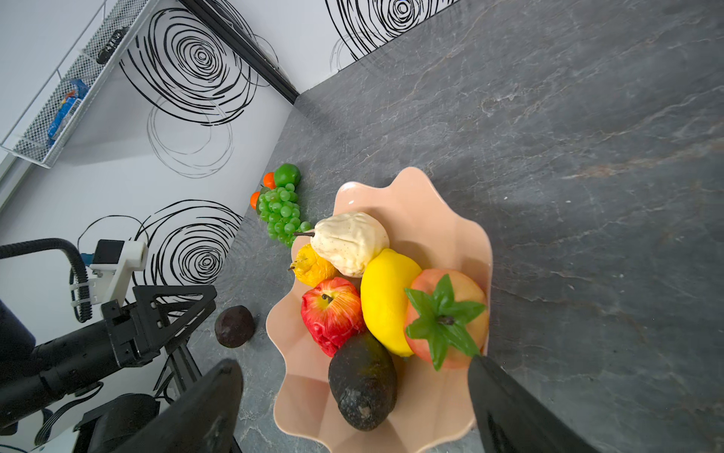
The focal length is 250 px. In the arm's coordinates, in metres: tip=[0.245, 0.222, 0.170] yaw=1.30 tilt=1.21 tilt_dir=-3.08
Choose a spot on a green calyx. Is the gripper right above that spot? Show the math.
Green calyx: pixel (428, 326)
Going straight down, the gripper lands at: (460, 387)
Error right in the image ≈ 0.005 m, after correcting for the viewing angle (in raw pixels, the point is left of the landing spot)
Error up in the image ≈ 0.026 m
Image right, in the arm's axes = (cos(yaw), sin(yaw)) = (cos(1.30), sin(1.30)) = (0.267, 0.964)
Image up, in the arm's axes = (-sin(yaw), cos(yaw)) = (-0.964, 0.267)
Move = error right · image right + error up · image up = 0.005 · (0.267, 0.964) + 0.026 · (-0.964, 0.267) = (-0.024, 0.012) m
Goal = tip + move = (0.245, 0.222) + (-0.024, 0.012) = (0.221, 0.234) m
Length of the move = √((-0.024)² + 0.012²) = 0.027 m
Lined up (within 0.02 m)? 0.027 ≥ 0.02, so no
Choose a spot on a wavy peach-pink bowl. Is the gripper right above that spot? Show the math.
Wavy peach-pink bowl: pixel (441, 239)
Going straight down, the gripper lands at: (460, 387)
Error right in the image ≈ 0.004 m
Error up in the image ≈ 0.110 m
Image right, in the arm's axes = (cos(yaw), sin(yaw)) = (cos(1.30), sin(1.30)) = (0.267, 0.964)
Image up, in the arm's axes = (-sin(yaw), cos(yaw)) = (-0.964, 0.267)
Move = error right · image right + error up · image up = 0.004 · (0.267, 0.964) + 0.110 · (-0.964, 0.267) = (-0.105, 0.033) m
Goal = tip + move = (0.245, 0.222) + (-0.105, 0.033) = (0.140, 0.255) m
Length of the move = √((-0.105)² + 0.033²) = 0.110 m
Lined up (within 0.02 m)? 0.110 ≥ 0.02, so no
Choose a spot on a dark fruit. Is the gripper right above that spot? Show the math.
Dark fruit: pixel (235, 321)
Going straight down, the gripper lands at: (460, 387)
Error right in the image ≈ -0.351 m
Error up in the image ≈ 0.108 m
Image right, in the arm's axes = (cos(yaw), sin(yaw)) = (cos(1.30), sin(1.30)) = (0.267, 0.964)
Image up, in the arm's axes = (-sin(yaw), cos(yaw)) = (-0.964, 0.267)
Move = error right · image right + error up · image up = -0.351 · (0.267, 0.964) + 0.108 · (-0.964, 0.267) = (-0.198, -0.310) m
Goal = tip + move = (0.245, 0.222) + (-0.198, -0.310) = (0.047, -0.088) m
Length of the move = √((-0.198)² + (-0.310)²) = 0.368 m
Lined up (within 0.02 m)? 0.368 ≥ 0.02, so no
